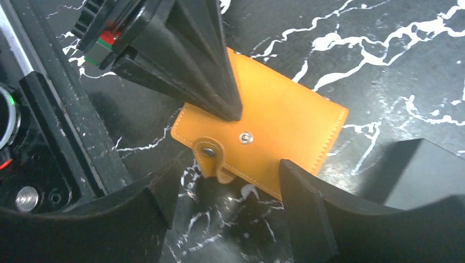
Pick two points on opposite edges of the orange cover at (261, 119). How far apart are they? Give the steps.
True size ≈ 8.5 cm
Endpoints: (228, 182), (284, 76)
Apparent size = √((284 − 228)² + (182 − 76)²) = 120 px
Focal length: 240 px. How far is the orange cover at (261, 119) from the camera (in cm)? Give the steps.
Distance from the camera = focal length × true size / apparent size = 240 × 8.5 / 120 = 17.0 cm
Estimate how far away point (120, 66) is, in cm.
12.8
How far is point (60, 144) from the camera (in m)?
0.205
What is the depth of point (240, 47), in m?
0.187
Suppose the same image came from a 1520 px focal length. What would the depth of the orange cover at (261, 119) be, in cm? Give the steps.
Distance from the camera = focal length × true size / apparent size = 1520 × 8.5 / 120 = 107.7 cm
